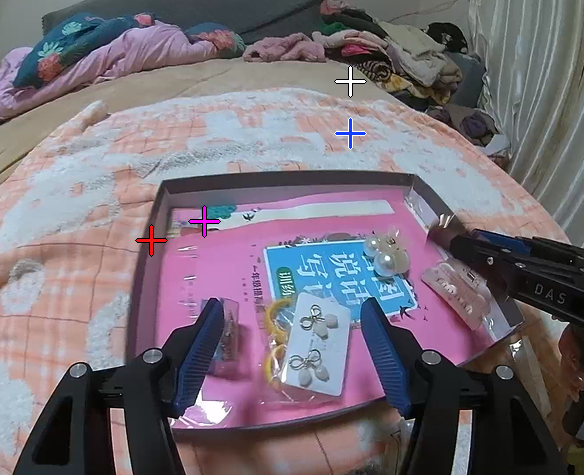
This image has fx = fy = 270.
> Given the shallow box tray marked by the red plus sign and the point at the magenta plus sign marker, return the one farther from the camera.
The point at the magenta plus sign marker
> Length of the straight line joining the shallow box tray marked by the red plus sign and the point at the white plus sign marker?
94.9 centimeters
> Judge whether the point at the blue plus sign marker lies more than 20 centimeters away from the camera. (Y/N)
Y
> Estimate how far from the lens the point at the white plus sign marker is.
87.4 centimeters
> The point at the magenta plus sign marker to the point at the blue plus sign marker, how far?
34.8 centimeters
